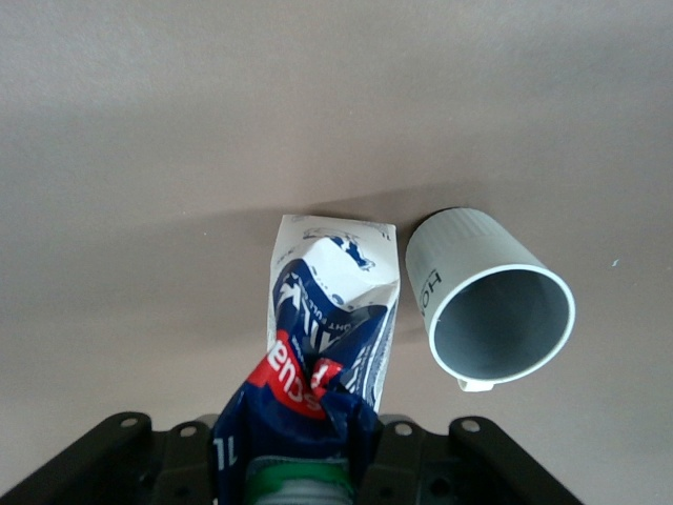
Can you measure the milk at pixel <328, 326> to the surface at <212, 410> in centimetres? Answer: approximately 29.3cm
Of the two, the milk at pixel <328, 326> and the surface at <108, 303>, which is closest to the camera? Answer: the milk at pixel <328, 326>
So how far away from us is the surface at <212, 410> in this picture in centimetres? Answer: approximately 38.0cm
